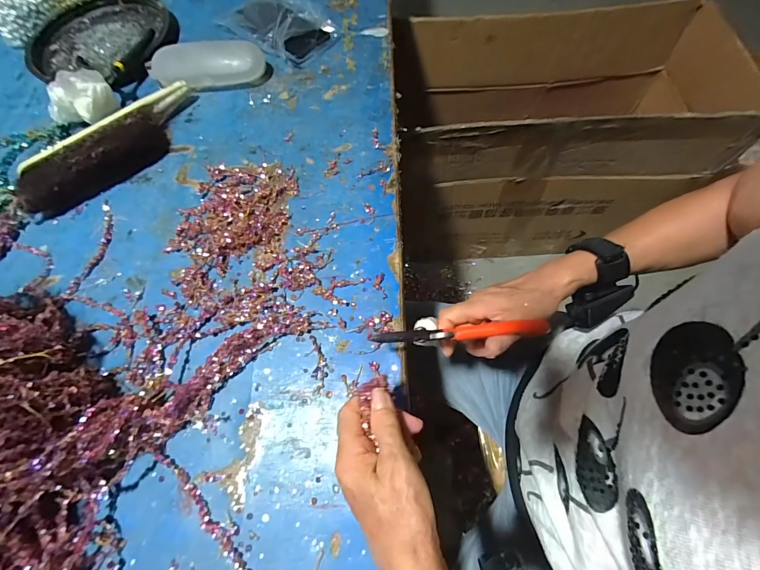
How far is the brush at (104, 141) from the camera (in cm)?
46.1
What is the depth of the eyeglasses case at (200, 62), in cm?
51.1
